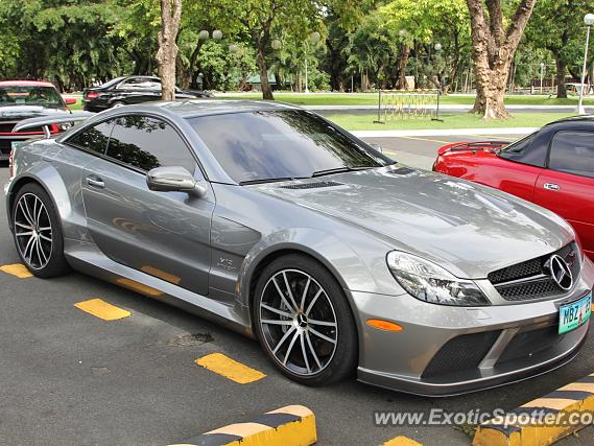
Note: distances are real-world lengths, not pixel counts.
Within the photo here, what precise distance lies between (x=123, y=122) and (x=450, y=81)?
179 feet

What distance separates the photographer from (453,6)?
157 ft

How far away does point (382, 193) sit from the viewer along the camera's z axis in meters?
4.12

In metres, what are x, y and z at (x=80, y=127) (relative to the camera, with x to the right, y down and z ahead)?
(-1.71, -0.75, 5.44)

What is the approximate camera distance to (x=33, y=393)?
3.60m

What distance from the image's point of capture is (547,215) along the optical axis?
422 centimetres

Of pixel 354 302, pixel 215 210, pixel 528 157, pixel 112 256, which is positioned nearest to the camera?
pixel 354 302

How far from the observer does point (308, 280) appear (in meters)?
3.55

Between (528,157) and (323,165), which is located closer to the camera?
(323,165)

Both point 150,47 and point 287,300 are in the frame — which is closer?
point 287,300

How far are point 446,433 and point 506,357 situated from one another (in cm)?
47

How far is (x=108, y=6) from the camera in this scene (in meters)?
44.6

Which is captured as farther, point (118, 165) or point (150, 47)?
point (150, 47)

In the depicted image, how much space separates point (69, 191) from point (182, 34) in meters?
38.2

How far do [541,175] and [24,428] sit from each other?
4538mm

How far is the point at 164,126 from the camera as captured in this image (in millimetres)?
4696

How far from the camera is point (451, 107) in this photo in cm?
3500

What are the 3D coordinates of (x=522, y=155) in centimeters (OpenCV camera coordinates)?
(204, -61, 624)

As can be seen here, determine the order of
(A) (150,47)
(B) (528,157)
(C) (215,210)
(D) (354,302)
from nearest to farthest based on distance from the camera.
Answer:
(D) (354,302) → (C) (215,210) → (B) (528,157) → (A) (150,47)

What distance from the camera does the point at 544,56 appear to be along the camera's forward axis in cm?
7586

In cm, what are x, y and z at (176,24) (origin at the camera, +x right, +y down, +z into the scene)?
(-339, -560, 1941)

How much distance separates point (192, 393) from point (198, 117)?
6.23 feet

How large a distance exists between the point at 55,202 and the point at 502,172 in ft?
12.6
